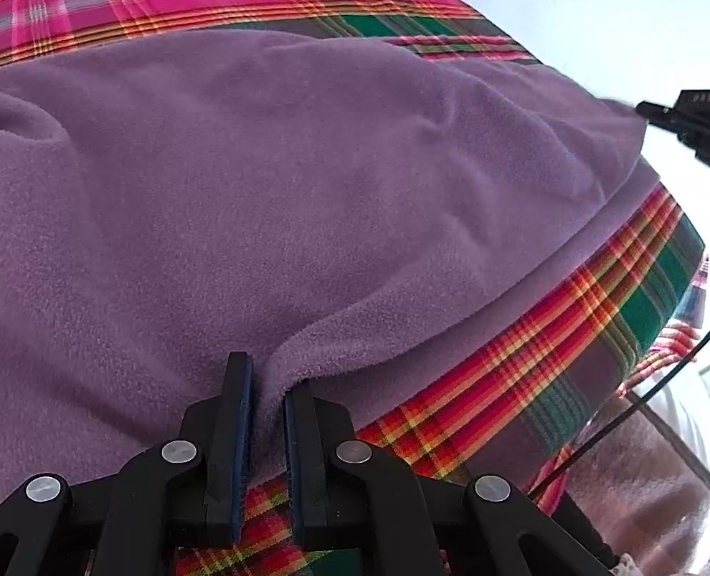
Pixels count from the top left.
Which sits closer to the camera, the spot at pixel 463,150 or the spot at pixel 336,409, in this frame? The spot at pixel 336,409.
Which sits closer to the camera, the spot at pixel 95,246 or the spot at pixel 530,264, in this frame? The spot at pixel 95,246.
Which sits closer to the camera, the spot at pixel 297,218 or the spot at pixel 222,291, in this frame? The spot at pixel 222,291.
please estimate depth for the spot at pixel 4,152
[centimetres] 11.2 cm.
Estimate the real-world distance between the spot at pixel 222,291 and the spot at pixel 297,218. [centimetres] 3.9 cm.
